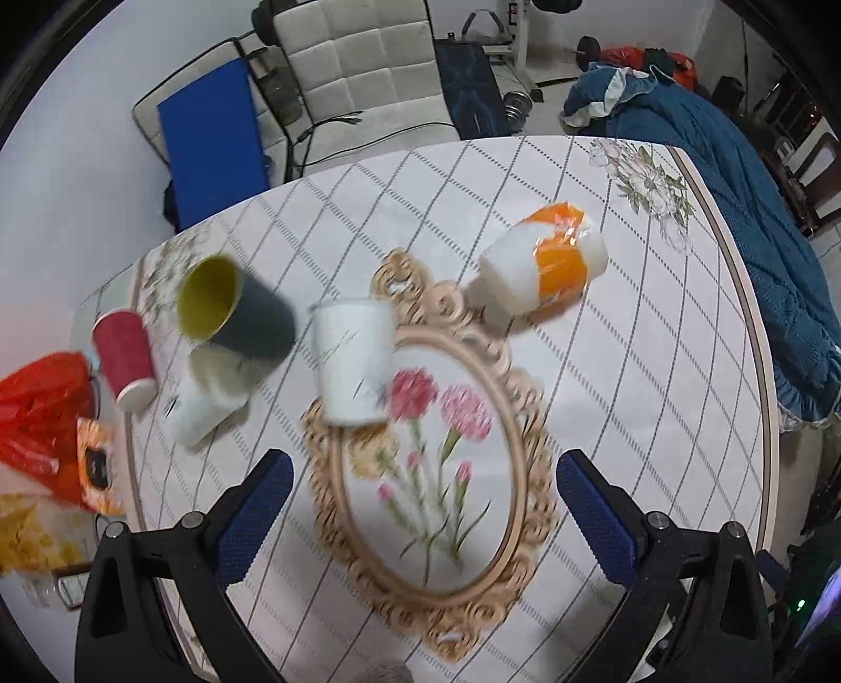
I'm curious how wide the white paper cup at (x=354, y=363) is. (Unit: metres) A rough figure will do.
0.06 m
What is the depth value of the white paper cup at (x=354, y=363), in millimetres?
217 mm
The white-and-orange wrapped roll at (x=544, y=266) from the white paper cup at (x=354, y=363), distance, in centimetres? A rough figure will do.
15 cm
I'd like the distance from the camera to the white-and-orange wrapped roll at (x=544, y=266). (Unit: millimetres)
209 mm
